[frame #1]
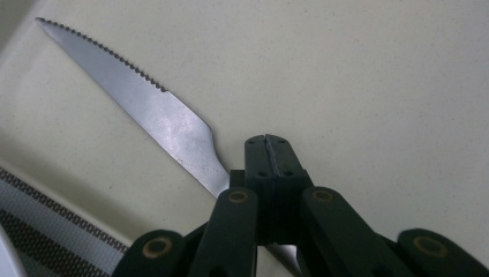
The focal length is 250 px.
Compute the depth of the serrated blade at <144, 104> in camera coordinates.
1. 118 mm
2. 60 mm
1
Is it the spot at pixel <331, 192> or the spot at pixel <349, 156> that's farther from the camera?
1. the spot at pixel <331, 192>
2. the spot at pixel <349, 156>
2
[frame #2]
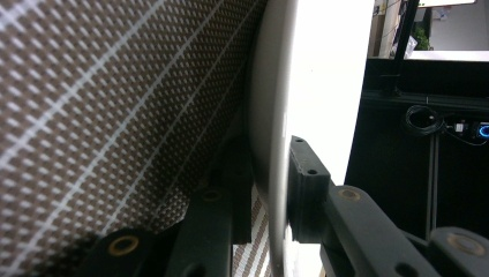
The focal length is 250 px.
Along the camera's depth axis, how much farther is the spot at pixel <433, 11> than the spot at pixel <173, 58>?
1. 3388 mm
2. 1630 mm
1
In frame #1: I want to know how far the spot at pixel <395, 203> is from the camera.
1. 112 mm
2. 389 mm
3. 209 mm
1
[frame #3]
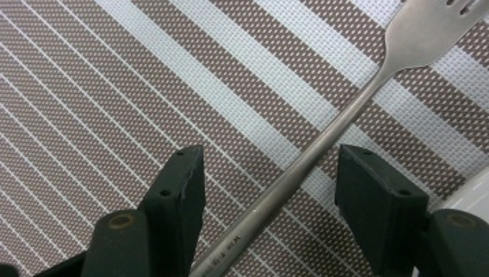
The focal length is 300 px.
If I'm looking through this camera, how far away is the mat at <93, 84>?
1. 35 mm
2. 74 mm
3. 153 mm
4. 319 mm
3
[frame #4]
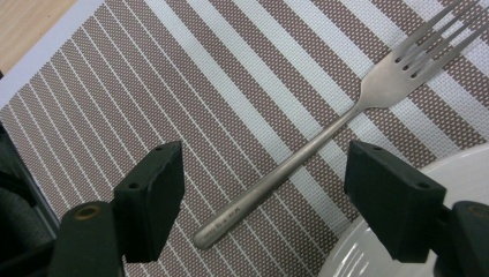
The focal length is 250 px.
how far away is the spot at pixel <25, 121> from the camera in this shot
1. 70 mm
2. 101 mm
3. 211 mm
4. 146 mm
3
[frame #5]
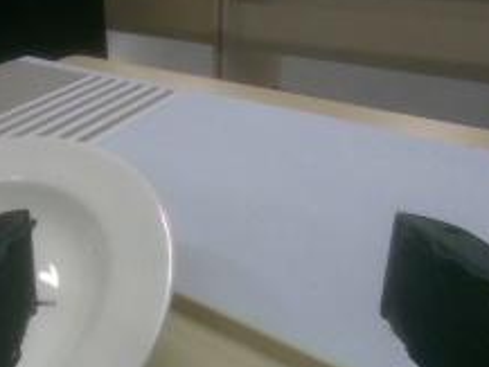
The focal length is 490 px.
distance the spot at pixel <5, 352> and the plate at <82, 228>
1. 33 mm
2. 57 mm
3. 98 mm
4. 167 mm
4
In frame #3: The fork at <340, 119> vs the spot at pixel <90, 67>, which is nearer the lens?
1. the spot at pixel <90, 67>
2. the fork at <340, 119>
2
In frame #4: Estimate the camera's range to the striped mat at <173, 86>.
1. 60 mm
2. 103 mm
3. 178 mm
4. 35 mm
3
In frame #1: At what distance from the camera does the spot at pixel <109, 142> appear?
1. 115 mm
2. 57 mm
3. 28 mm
1
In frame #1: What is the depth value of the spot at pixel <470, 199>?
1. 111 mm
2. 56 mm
1
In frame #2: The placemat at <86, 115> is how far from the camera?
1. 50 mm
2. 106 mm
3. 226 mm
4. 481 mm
1
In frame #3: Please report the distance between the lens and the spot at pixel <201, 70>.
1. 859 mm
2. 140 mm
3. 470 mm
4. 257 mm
2
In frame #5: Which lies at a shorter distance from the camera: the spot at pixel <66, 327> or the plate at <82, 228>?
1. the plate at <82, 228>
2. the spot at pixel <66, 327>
2
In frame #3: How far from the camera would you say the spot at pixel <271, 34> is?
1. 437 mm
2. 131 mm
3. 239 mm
2
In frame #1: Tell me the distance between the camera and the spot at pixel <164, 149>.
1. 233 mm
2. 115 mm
2
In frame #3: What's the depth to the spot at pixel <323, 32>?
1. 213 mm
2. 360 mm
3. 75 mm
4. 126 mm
4
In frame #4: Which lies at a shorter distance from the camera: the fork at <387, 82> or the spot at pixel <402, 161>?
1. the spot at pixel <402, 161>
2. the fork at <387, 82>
1
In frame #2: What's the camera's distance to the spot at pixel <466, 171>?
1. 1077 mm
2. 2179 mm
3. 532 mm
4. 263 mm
1
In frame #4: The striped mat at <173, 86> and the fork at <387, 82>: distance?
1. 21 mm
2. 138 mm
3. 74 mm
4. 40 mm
2
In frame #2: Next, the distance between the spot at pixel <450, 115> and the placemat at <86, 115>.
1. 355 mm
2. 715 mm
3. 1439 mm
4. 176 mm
3
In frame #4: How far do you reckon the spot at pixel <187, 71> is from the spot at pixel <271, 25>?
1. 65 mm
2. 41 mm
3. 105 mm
1
